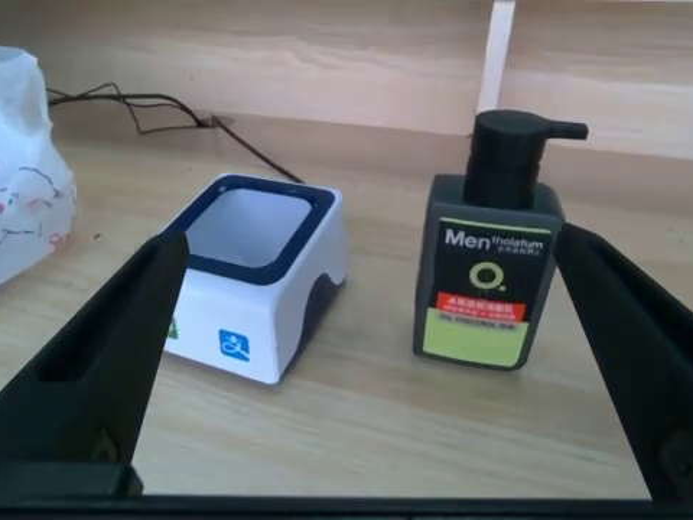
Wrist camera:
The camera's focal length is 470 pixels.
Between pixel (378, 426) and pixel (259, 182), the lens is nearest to pixel (378, 426).
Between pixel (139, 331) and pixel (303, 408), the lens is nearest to pixel (139, 331).
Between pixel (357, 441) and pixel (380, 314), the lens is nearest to pixel (357, 441).
